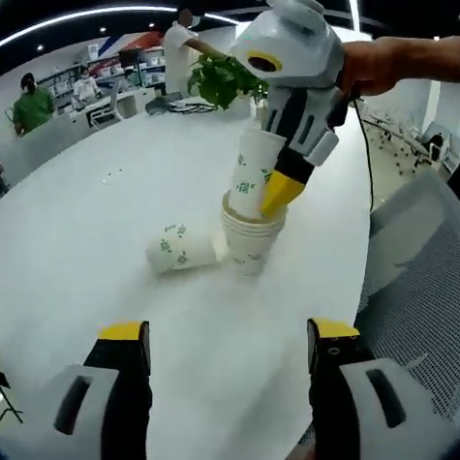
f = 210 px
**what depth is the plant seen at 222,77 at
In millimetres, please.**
roughly 622 millimetres

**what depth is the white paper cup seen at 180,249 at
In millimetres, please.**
roughly 242 millimetres

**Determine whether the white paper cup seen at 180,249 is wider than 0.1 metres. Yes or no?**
no

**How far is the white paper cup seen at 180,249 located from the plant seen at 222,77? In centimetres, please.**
roughly 70.4 centimetres

